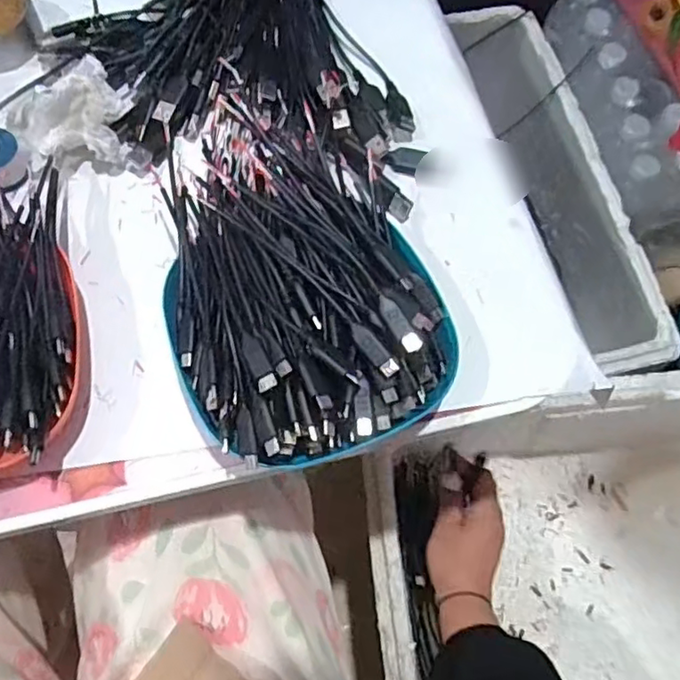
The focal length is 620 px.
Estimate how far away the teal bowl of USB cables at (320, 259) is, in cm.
32.8
